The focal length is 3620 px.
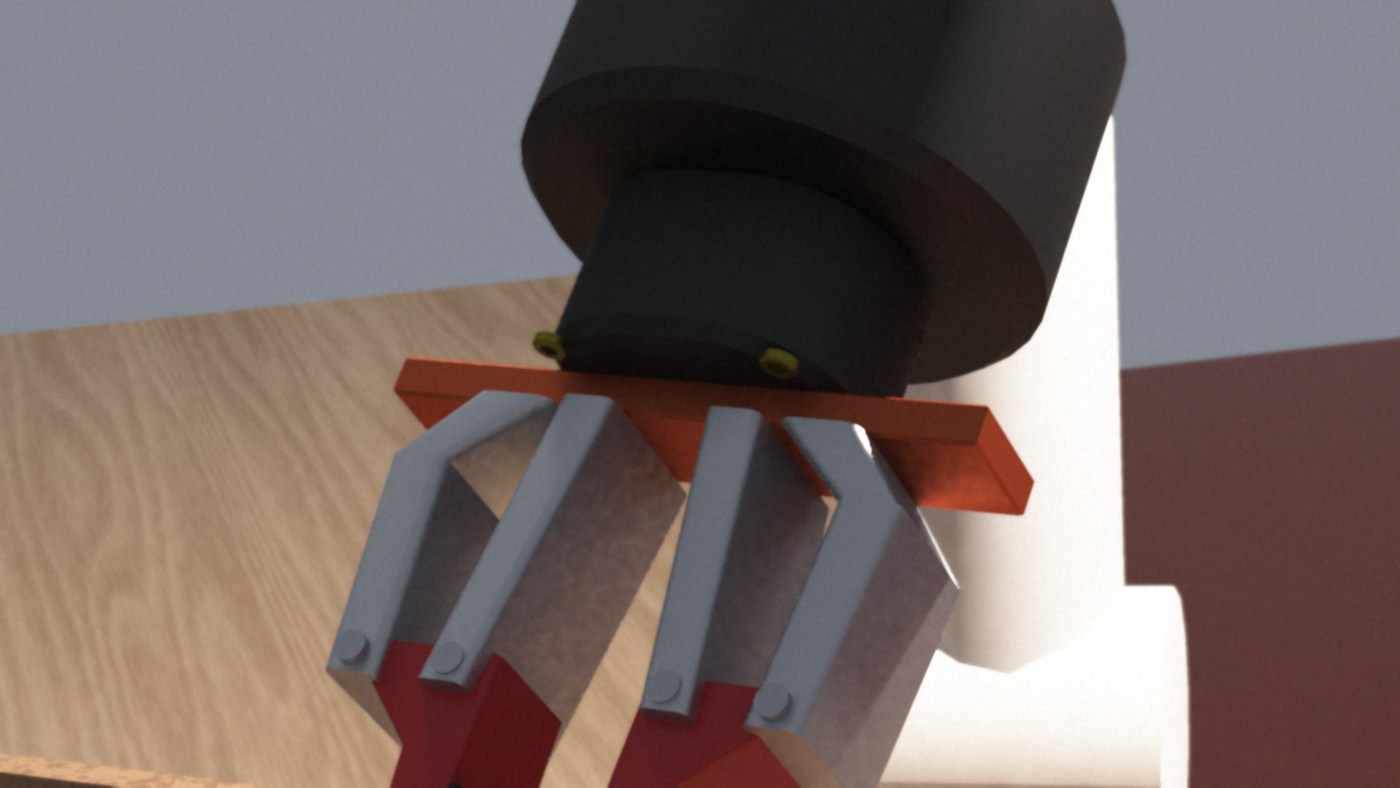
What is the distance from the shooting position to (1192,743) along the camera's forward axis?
3.887m

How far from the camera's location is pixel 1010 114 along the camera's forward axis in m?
0.468

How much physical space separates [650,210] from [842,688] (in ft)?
0.240

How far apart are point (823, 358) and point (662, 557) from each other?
1.104m

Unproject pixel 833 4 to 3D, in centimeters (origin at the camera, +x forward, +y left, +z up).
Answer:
(46.3, -1.7, 5.0)

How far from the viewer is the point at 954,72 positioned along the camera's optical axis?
0.464 m

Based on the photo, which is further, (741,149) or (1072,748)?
(1072,748)

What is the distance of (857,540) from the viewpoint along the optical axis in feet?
1.451

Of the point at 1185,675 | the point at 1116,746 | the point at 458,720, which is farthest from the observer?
the point at 1185,675

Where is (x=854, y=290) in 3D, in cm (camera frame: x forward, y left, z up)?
(46.6, -2.0, 1.3)

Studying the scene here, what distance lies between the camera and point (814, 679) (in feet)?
1.423

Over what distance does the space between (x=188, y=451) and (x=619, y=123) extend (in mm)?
1348

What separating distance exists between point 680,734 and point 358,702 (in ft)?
0.175

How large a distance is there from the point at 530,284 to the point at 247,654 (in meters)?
0.712

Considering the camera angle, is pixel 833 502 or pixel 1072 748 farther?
pixel 833 502

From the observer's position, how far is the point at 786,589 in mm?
464

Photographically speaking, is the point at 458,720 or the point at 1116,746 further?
the point at 1116,746

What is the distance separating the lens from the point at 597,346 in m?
0.471

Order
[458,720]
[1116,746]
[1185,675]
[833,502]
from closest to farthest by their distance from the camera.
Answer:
[458,720] → [1116,746] → [1185,675] → [833,502]

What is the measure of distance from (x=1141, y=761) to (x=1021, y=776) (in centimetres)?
2.9

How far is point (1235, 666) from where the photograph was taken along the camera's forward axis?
13.561 feet

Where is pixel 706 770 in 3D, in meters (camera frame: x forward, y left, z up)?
(0.437, -0.001, -0.045)

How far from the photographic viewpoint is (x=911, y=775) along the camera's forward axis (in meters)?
0.860
